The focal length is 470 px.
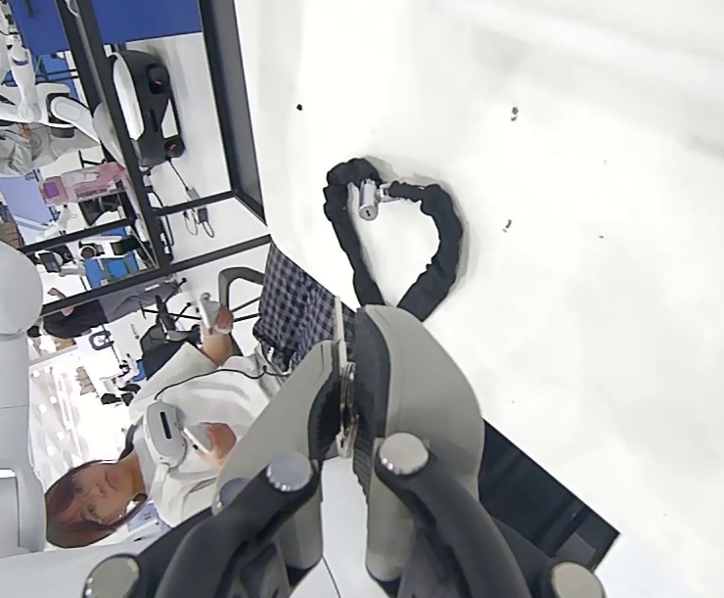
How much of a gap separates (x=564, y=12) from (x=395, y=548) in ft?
0.924

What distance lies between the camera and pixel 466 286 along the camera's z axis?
1.452ft

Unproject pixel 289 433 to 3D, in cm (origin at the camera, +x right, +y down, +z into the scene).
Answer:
(-1.6, 2.8, 9.7)

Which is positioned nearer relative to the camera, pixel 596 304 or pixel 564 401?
pixel 596 304

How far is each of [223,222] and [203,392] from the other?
2.064m

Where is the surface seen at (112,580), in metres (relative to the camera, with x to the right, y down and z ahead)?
(-0.039, 0.043, 0.067)

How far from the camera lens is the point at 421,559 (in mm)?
74

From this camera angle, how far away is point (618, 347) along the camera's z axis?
330mm

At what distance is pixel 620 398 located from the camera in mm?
341

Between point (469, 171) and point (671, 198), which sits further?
point (469, 171)

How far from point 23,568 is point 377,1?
60.3 centimetres

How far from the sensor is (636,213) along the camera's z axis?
0.292m

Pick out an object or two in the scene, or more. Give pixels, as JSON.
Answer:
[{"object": "black chain lock", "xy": [447, 235]}]

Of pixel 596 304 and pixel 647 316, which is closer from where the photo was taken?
pixel 647 316

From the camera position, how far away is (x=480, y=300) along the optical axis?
43.3cm

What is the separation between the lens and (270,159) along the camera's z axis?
695 millimetres

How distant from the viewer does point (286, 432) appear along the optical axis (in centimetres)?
9.7

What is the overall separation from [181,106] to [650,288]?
327.2cm
